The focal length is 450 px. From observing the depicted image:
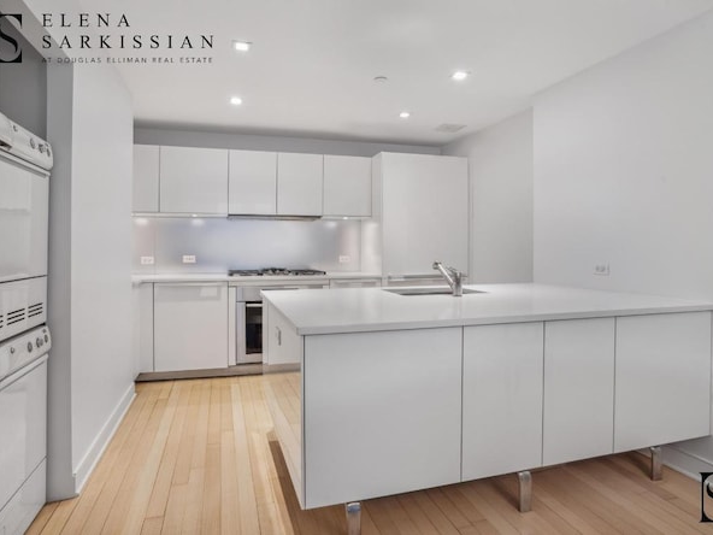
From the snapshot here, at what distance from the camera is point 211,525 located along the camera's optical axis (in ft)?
6.09

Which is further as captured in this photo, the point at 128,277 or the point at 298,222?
the point at 298,222

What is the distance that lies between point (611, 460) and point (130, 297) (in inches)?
131

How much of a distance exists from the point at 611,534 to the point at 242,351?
3.20m

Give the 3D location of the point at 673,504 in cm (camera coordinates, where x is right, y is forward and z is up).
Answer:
(143, 202, -106)

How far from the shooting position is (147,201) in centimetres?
416

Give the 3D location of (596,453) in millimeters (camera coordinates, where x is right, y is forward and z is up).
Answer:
(1090, 2039, -844)

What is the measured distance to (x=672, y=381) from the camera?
2175 mm

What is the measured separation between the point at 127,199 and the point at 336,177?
205cm

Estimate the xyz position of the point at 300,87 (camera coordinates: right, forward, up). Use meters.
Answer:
(-0.41, 3.35, 1.33)

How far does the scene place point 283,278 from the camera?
4.26 meters

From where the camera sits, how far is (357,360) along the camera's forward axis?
1655 mm

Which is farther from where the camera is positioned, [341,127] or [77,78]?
[341,127]

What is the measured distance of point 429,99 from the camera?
3.63 metres

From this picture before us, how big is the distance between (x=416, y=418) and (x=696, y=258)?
1.72 metres

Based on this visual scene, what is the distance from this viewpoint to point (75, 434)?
2147 mm

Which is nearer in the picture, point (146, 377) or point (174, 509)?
point (174, 509)

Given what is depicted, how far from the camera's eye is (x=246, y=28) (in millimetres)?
2446

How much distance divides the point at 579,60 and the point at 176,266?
3.89m

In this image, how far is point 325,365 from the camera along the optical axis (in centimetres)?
162

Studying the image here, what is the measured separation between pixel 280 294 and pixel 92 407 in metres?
1.15

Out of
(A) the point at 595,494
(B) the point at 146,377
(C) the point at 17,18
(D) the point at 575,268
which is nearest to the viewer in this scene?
(C) the point at 17,18

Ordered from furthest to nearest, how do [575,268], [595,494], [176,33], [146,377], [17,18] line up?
[146,377]
[575,268]
[176,33]
[595,494]
[17,18]
